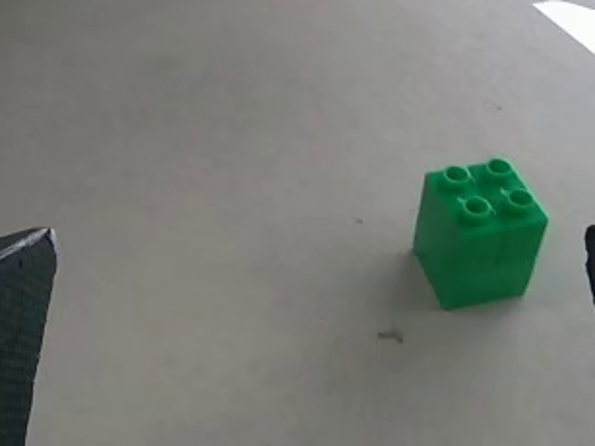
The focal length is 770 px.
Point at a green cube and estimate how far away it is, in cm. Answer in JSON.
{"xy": [483, 223], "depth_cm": 23.6}
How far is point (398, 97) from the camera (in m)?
0.343
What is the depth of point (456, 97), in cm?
34.2
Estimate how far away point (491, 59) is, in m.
0.366
